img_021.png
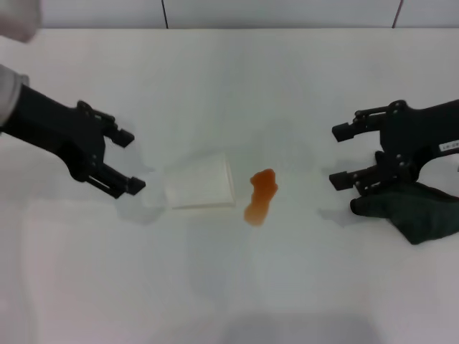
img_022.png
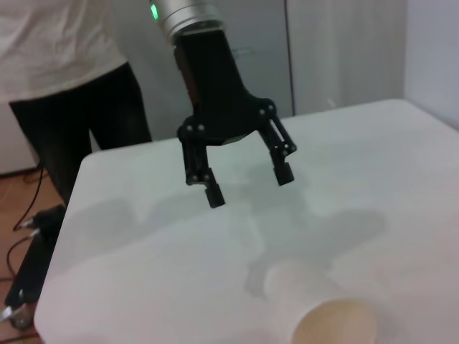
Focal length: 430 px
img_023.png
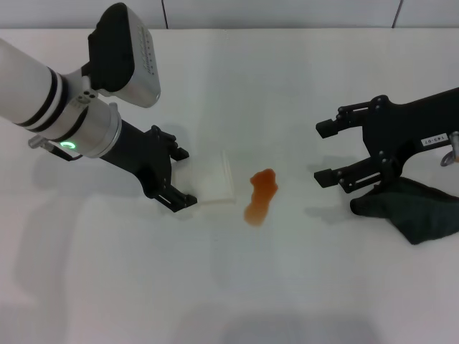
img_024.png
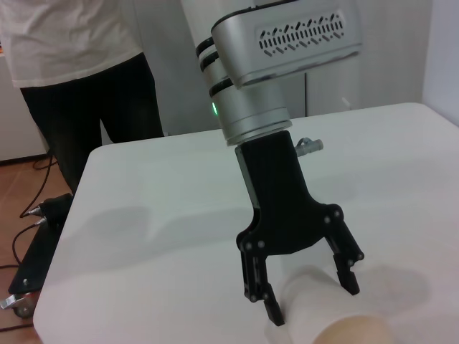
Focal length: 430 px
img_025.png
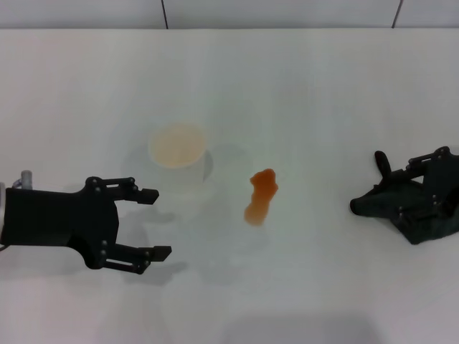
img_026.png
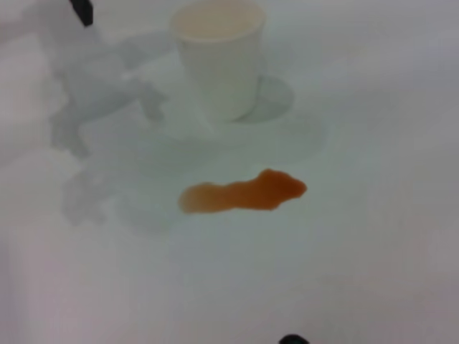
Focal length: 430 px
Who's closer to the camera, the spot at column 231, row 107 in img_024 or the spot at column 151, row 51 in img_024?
Should be the spot at column 231, row 107 in img_024.
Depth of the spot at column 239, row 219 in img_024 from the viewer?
The depth is 53.8 centimeters.
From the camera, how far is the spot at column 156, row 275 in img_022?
Around 47.1 centimeters.
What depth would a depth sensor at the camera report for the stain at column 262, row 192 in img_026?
Somewhere near 32.1 centimeters.
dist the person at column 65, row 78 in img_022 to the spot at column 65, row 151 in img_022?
It's about 21.9 centimeters.
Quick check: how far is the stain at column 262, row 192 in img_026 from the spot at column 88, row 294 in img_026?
13.6 centimeters
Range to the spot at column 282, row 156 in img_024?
Around 30.4 centimeters.
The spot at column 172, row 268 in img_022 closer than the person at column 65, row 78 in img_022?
yes
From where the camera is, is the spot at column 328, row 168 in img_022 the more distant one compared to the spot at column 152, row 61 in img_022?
no
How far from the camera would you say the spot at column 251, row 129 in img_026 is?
37.1 centimeters.
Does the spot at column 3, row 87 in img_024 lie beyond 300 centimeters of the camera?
no
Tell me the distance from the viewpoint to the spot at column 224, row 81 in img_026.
Its depth is about 33.9 centimeters.
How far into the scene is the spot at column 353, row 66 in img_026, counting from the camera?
Its depth is about 42.7 centimeters.
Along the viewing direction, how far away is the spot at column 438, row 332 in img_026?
Around 24.2 centimeters.
